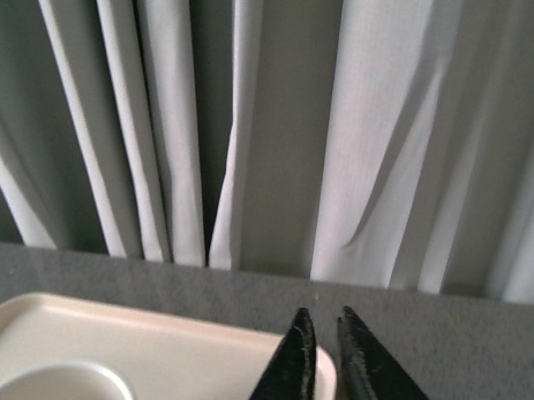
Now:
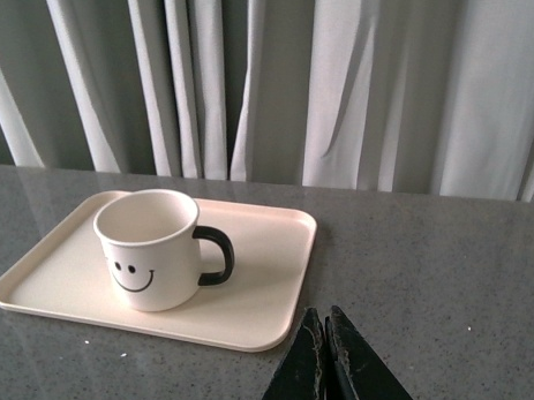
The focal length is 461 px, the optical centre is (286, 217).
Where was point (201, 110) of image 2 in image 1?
[165, 175]
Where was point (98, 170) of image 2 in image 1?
[27, 243]
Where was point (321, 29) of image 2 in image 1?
[350, 72]
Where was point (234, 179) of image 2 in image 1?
[215, 266]
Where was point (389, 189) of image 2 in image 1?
[435, 290]
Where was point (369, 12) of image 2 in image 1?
[436, 50]
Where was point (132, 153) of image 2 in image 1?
[73, 223]
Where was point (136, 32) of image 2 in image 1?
[61, 66]
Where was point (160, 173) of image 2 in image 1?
[113, 252]
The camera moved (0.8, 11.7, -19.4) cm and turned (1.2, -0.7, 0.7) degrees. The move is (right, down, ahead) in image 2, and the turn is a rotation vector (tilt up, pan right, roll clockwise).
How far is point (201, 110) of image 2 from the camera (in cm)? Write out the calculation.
Same point in image 1: (165, 175)
Lens distortion: small
With the camera's turn undone = (165, 175) rotated by (-1.2, 0.7, -0.7) degrees = (171, 186)
Parallax in y = 186 - 110 = 76 px
Pixels from centre = 186 - 217 = -31 px
Depth = (focal length · move down - pixels from centre · move ahead) / parallax = (461 · 11.7 - (-31) · (-19.4)) / 76 = (5393.7 - 601.4) / 76 = 4792.3 / 76 = 63.1 cm
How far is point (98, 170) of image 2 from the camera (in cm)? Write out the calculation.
Same point in image 1: (27, 243)
Lens distortion: small
With the camera's turn undone = (27, 243) rotated by (-1.2, 0.7, -0.7) degrees = (34, 256)
Parallax in y = 256 - 170 = 86 px
Pixels from centre = 256 - 217 = 39 px
Depth = (focal length · move down - pixels from centre · move ahead) / parallax = (461 · 11.7 - 39 · (-19.4)) / 86 = (5393.7 - (-756.6)) / 86 = 6150.3 / 86 = 71.5 cm
